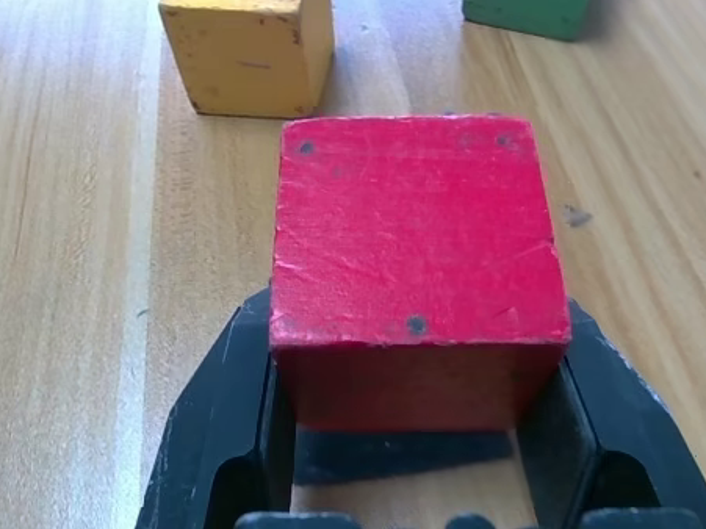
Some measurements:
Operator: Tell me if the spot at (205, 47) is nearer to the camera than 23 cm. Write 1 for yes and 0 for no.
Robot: 1
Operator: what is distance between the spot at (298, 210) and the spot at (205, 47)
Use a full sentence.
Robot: The spot at (205, 47) lies at a distance from the spot at (298, 210) of about 10.5 cm.
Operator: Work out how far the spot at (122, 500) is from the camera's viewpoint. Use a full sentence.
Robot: The distance between the lens and the spot at (122, 500) is 12.8 cm.
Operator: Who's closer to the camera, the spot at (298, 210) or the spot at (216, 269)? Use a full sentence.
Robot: Depth-wise, of the spot at (298, 210) and the spot at (216, 269), the nearer is the spot at (298, 210).
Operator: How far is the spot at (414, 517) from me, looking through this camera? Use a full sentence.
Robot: Measured from the camera, the spot at (414, 517) is 12.5 cm away.
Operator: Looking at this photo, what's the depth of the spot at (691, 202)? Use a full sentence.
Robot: Measured from the camera, the spot at (691, 202) is 17.1 cm away.
